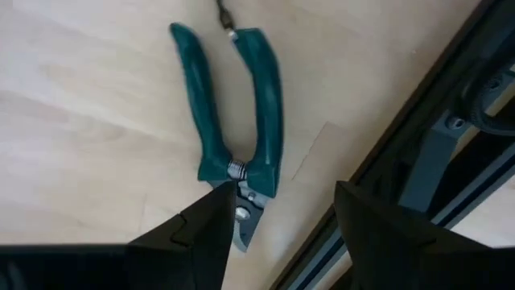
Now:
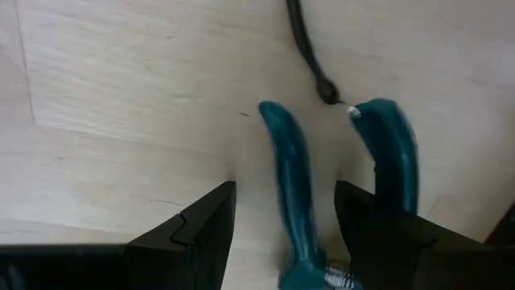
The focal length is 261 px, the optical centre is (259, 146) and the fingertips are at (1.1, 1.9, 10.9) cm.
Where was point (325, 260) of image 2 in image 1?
[231, 160]
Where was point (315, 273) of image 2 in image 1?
[221, 168]
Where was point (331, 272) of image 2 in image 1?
[232, 167]
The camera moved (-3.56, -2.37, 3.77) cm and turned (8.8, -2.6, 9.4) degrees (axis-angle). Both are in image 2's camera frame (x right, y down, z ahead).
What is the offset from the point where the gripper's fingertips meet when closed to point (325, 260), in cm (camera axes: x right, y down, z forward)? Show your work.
Same point in image 1: (231, 160)
Lens distortion: small
Corrected for the turn = (231, 160) rotated by (-8.8, 2.6, -9.4) degrees = (248, 204)
Shift in x = 248 - 325 = -77 px
Pixels from centre = 248 - 259 = -11 px
Depth = (focal length * move right - pixels from centre * move ahead) / shift = (261 * (-3.56) - (-11) * 3.77) / (-77) = (-929.16 - (-41.47)) / (-77) = -887.69 / (-77) = 11.5 cm
Right of the camera = (x - centre x) * depth / focal length = (325 - 259) * 11.5 / 261 = 2.9 cm
Down from the camera = (y - centre y) * depth / focal length = (260 - 146) * 11.5 / 261 = 5.0 cm
Offset = (right, down, depth) - fingertips = (2.9, 5.0, 11.5) - (1.1, 1.9, 10.9) = (1.8, 3.1, 0.6) cm
Is that point where the fingertips would close? no
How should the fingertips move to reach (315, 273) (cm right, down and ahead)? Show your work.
Same point in image 1: (221, 168)
Lens distortion: small
Corrected for the turn = (221, 168) rotated by (-8.8, 2.6, -9.4) degrees = (240, 214)
Shift in x = 240 - 315 = -75 px
Pixels from centre = 240 - 259 = -19 px
Depth = (focal length * move right - pixels from centre * move ahead) / shift = (261 * (-3.56) - (-19) * 3.77) / (-75) = (-929.16 - (-71.63)) / (-75) = -857.53 / (-75) = 11.4 cm
Right of the camera = (x - centre x) * depth / focal length = (315 - 259) * 11.4 / 261 = 2.4 cm
Down from the camera = (y - centre y) * depth / focal length = (273 - 146) * 11.4 / 261 = 5.5 cm
Offset = (right, down, depth) - fingertips = (2.4, 5.5, 11.4) - (1.1, 1.9, 10.9) = (1.3, 3.6, 0.5) cm
Is that point where the fingertips would close? no
